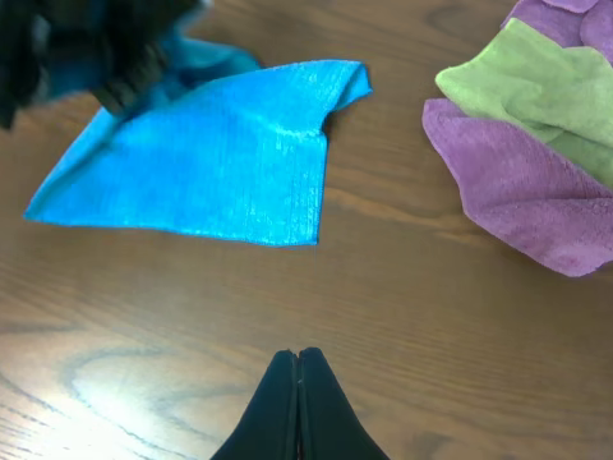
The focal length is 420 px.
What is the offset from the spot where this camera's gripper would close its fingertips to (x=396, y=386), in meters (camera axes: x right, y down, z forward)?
(0.086, 0.110, 0.289)

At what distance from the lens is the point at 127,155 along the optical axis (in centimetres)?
42.7

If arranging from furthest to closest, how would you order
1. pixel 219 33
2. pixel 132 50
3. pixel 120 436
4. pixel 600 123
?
pixel 219 33
pixel 600 123
pixel 120 436
pixel 132 50

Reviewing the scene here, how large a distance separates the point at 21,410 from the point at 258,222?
0.280 m

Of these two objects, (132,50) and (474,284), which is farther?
(474,284)

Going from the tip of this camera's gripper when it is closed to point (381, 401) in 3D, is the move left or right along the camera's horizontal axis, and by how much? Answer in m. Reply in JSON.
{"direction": "right", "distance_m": 0.071}

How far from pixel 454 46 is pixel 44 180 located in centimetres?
47.7

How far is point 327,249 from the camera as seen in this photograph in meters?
0.415

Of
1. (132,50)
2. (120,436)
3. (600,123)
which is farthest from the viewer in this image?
(600,123)

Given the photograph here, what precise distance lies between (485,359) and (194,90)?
1.312ft

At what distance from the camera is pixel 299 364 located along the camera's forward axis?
84 millimetres

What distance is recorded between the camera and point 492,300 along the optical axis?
1.332ft

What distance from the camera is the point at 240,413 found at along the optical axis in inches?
14.75

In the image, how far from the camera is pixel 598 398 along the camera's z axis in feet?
1.269

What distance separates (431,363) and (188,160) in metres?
0.313

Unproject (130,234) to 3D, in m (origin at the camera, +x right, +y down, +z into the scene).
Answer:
(-0.178, 0.004, 0.413)

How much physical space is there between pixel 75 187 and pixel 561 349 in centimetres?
50.2

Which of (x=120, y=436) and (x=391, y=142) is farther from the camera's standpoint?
(x=391, y=142)

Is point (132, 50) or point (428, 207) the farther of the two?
point (428, 207)

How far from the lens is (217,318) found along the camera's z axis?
1.295 ft

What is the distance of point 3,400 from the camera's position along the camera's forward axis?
0.371 meters

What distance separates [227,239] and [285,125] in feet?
0.443

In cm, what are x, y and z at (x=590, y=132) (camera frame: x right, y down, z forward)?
(27.5, -9.5, 40.7)

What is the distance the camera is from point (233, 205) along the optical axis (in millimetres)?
421

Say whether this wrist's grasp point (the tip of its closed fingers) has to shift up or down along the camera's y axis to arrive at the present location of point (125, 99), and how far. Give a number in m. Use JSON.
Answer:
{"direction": "up", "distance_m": 0.147}

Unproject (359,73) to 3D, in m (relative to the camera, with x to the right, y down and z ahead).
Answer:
(0.057, -0.170, 0.450)

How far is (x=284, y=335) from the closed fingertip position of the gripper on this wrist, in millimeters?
305
